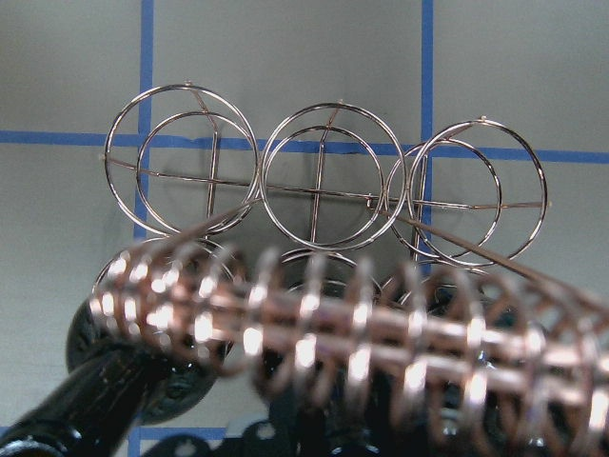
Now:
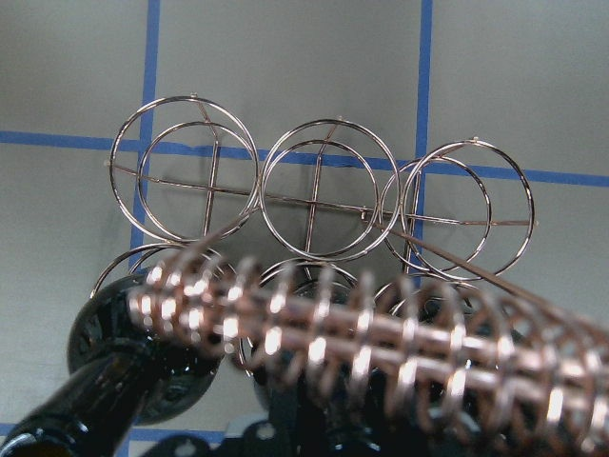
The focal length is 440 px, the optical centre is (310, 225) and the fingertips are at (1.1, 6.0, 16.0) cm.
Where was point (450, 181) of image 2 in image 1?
[458, 165]
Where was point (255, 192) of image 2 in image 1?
[255, 182]
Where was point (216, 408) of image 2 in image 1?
[227, 404]
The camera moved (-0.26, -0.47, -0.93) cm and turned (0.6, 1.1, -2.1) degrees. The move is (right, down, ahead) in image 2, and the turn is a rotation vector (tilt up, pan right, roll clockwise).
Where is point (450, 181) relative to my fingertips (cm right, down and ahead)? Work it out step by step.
In image 1: (458, 165)
Lens distortion: small
With the camera's turn undone = (458, 165) rotated by (-0.6, -1.1, 2.1) degrees = (450, 175)
Disparity in y = 175 − 181 = -6 px, too small to triangulate
Depth by eye ≈ 38.5 cm
Right of the camera = (x − centre x) × depth / focal length = (450 − 310) × 38.5 / 440 = 12.2 cm
Down from the camera = (y − centre y) × depth / focal length = (181 − 225) × 38.5 / 440 = -3.9 cm
Offset = (right, down, depth) − fingertips = (12.2, -3.9, 38.5) − (1.1, 6.0, 16.0) = (11.1, -9.9, 22.5) cm
Between the fingers? no
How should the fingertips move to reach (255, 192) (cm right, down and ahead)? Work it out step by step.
In image 1: (255, 182)
Lens distortion: small
With the camera's turn undone = (255, 182) rotated by (-0.6, -1.1, 2.1) degrees = (248, 184)
Disparity in y = 184 − 192 = -8 px, too small to triangulate
Depth by eye ≈ 35.2 cm
Right of the camera = (x − centre x) × depth / focal length = (255 − 310) × 35.2 / 440 = -4.4 cm
Down from the camera = (y − centre y) × depth / focal length = (192 − 225) × 35.2 / 440 = -2.6 cm
Offset = (right, down, depth) − fingertips = (-4.4, -2.6, 35.2) − (1.1, 6.0, 16.0) = (-5.5, -8.6, 19.2) cm
Between the fingers? no
